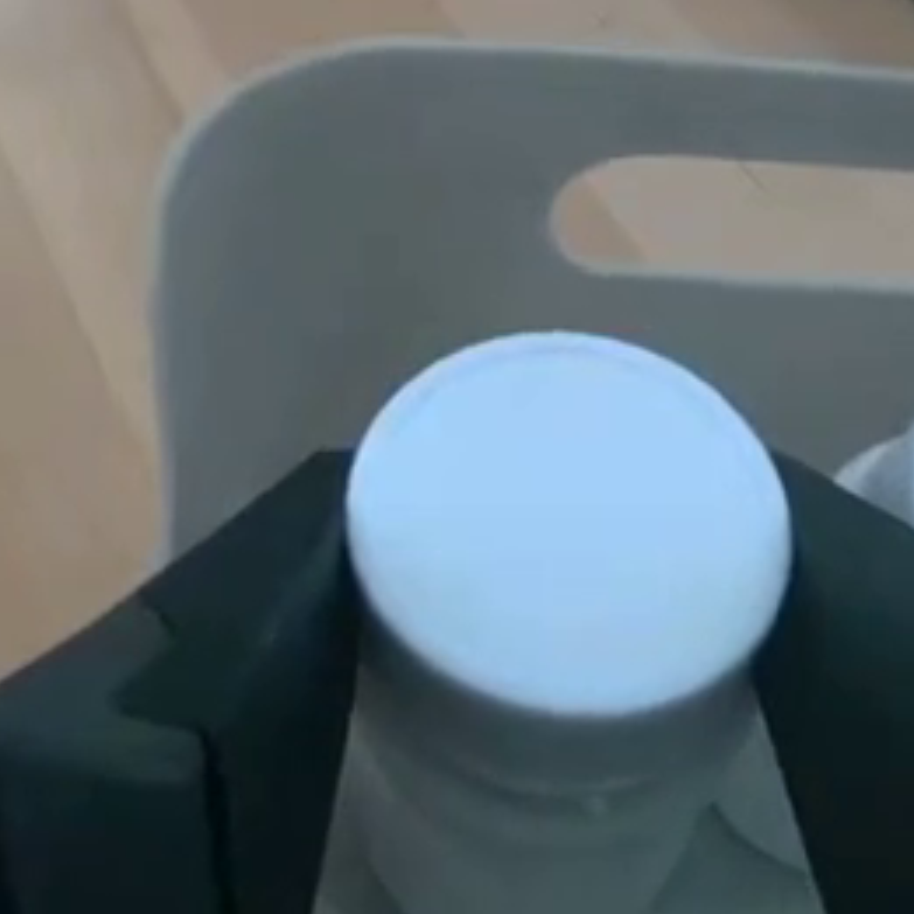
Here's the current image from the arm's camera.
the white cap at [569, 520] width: 3.6 cm
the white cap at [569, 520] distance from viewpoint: 9.6 cm
